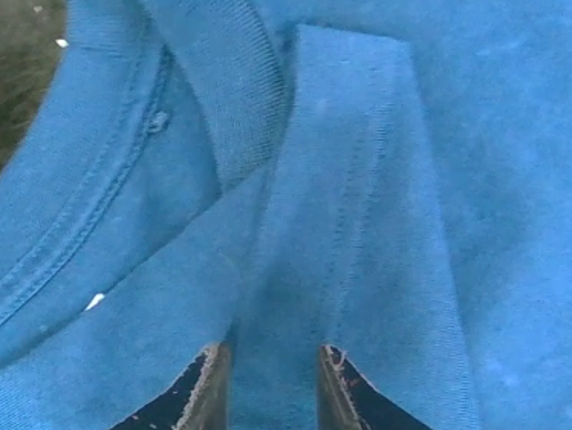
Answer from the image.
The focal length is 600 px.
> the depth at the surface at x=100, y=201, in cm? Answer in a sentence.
The surface at x=100, y=201 sits about 15.4 cm away.
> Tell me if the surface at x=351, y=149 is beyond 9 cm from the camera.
Yes.
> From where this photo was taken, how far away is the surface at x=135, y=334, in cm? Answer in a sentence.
I'd estimate 14.9 cm.
